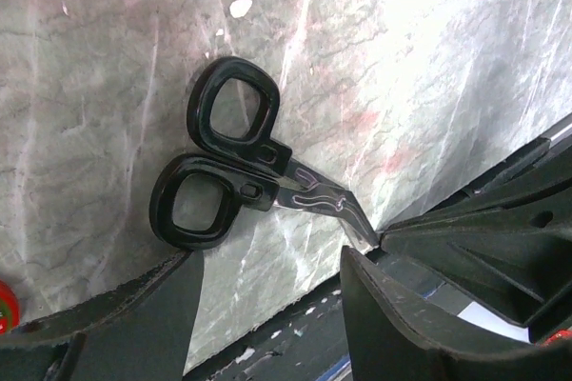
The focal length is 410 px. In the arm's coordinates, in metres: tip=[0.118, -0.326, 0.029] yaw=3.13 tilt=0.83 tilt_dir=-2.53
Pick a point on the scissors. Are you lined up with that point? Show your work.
Scissors: pixel (265, 181)
Going straight down, the gripper lands at: (237, 234)
Error right in the picture ≈ 0.008 m
Error up in the picture ≈ 0.022 m
Picture right, in the arm's axes = (cos(yaw), sin(yaw)) = (cos(3.13), sin(3.13)) = (-1.000, 0.012)
Picture up, in the arm's axes = (-sin(yaw), cos(yaw)) = (-0.012, -1.000)
Move = error right × picture right + error up × picture up = 0.008 × (-1.000, 0.012) + 0.022 × (-0.012, -1.000) = (-0.008, -0.022) m
Goal = tip + move = (0.118, -0.326) + (-0.008, -0.022) = (0.110, -0.348) m
Length of the move = √((-0.008)² + (-0.022)²) = 0.023 m
Lined up (within 0.02 m)? 0.023 ≥ 0.02, so no
